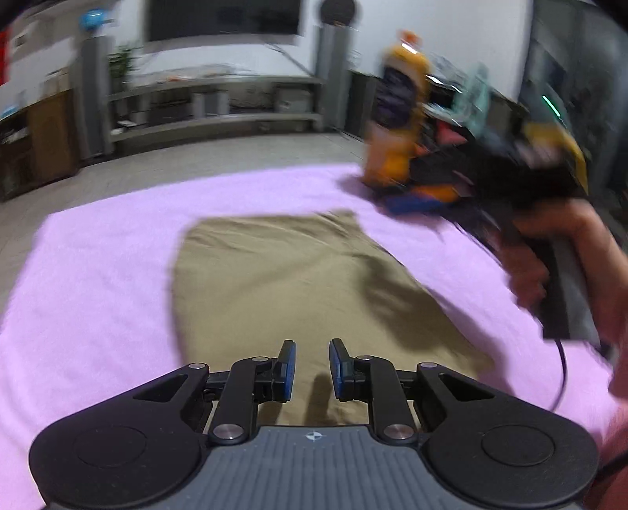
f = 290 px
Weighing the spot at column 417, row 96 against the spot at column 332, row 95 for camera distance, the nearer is the spot at column 417, row 96.
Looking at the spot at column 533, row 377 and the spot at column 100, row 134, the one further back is the spot at column 100, row 134.
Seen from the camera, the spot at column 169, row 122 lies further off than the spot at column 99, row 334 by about 59.0 inches.
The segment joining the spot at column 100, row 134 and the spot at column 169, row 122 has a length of 21.2 inches.
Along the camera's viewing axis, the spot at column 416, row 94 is 15.2 inches out.
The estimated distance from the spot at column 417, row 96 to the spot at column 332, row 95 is 79.8 inches.
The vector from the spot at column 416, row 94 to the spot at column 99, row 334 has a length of 20.8 inches.
